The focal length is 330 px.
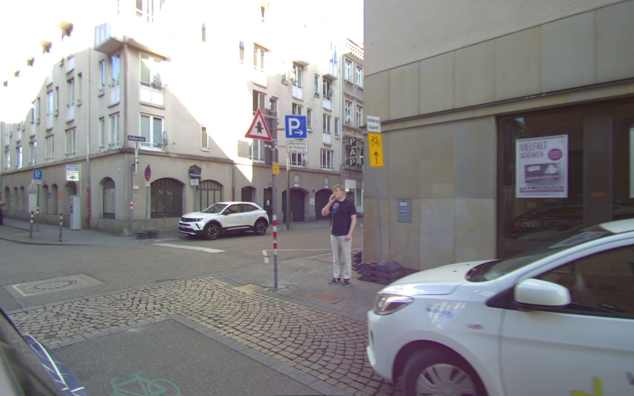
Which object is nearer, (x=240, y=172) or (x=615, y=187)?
(x=615, y=187)

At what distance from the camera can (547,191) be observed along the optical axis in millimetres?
4775

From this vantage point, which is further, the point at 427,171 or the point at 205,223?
the point at 205,223

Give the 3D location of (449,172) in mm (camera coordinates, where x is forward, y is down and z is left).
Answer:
(5539, -394, -2314)

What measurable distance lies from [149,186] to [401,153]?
11.2 metres

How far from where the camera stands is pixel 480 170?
5.23 metres

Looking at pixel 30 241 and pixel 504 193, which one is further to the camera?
pixel 30 241

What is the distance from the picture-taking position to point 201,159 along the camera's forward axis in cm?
1658

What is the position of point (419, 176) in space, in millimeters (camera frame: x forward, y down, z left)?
(5914, -358, -1923)

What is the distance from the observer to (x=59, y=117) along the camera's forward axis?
62.0 ft

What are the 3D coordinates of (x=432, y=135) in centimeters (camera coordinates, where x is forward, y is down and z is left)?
(575, -105, -209)

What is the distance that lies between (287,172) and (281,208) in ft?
11.5

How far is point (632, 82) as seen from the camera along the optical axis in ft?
13.3

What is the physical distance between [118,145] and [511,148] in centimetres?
1526

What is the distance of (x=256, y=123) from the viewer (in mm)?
5425

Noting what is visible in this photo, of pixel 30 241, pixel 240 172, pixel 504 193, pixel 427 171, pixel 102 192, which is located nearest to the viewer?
pixel 504 193

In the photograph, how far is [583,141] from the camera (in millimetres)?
4458

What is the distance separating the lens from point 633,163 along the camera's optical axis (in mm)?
4191

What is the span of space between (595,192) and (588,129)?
83cm

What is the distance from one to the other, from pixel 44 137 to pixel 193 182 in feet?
39.5

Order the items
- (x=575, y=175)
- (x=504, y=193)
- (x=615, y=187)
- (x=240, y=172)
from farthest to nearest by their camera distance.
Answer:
(x=240, y=172)
(x=504, y=193)
(x=575, y=175)
(x=615, y=187)

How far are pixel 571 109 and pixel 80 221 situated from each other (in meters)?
19.0

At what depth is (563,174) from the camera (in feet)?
15.3
